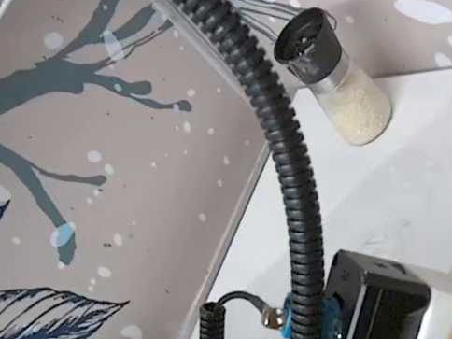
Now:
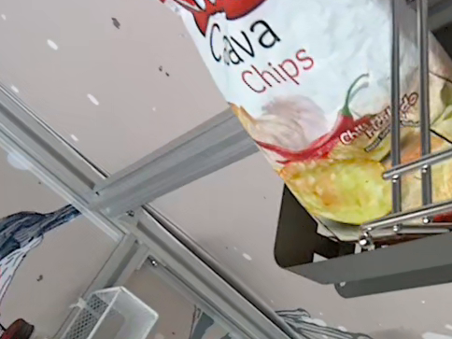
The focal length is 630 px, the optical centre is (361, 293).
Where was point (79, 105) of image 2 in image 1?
out of view
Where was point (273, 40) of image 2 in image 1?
out of view
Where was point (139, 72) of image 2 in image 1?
out of view
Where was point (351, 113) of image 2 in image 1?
out of view
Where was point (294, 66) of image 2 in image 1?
out of view
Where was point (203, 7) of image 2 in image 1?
out of view
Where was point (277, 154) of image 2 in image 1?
out of view
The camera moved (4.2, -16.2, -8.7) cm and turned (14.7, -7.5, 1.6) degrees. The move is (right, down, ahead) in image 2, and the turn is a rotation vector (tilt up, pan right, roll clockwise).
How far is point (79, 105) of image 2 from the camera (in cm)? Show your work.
Match in image 1: out of view, so can't triangulate
Depth ≈ 67.0 cm
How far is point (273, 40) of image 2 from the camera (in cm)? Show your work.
Match in image 1: out of view, so can't triangulate
Depth ≈ 28.9 cm
